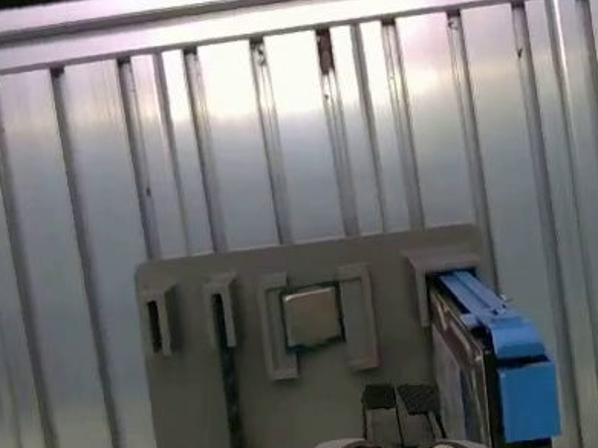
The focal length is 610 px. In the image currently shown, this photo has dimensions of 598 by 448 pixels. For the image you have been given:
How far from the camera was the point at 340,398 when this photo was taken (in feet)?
1.211

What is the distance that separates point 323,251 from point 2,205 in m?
0.194

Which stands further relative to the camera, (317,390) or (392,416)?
(317,390)

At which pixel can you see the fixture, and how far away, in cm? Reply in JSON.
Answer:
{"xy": [196, 277], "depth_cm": 36.8}

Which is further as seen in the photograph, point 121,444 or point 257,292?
point 121,444

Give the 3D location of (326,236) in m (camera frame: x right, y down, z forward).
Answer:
(0.017, 0.007, 0.369)

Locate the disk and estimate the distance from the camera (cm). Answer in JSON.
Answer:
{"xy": [487, 341], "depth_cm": 22.0}

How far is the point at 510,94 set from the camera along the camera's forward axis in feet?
1.163

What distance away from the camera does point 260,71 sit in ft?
1.206

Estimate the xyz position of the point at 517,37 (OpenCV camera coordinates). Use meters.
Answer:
(0.135, -0.115, 0.358)

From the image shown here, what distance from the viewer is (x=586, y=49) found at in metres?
0.352

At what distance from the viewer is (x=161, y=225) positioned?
1.230 ft

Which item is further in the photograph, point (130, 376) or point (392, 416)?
point (130, 376)

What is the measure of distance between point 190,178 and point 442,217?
0.505 feet

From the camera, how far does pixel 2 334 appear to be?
386 mm

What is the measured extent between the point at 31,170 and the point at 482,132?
27.2 centimetres

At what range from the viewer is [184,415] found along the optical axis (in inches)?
14.83

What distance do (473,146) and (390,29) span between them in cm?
8.7

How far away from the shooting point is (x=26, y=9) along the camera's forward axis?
1.195 feet
